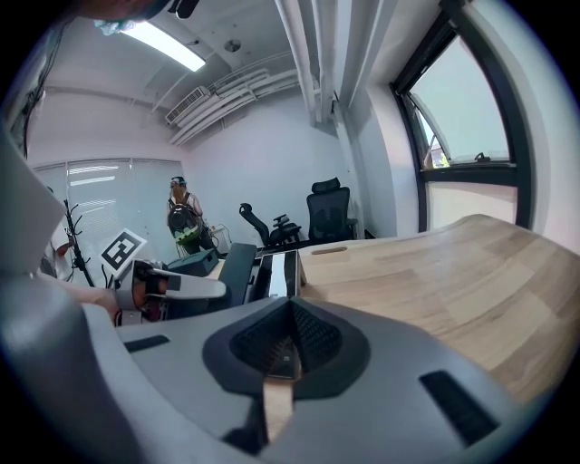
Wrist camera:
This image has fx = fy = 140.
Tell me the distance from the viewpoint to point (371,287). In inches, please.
Roughly 8.7 in.

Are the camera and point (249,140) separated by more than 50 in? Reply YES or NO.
YES

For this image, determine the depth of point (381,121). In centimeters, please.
The depth is 81.9 cm.

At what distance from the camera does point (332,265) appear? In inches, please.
Roughly 13.1 in from the viewpoint.

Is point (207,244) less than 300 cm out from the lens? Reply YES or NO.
YES

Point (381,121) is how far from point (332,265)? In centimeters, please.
Approximately 125.9 cm.

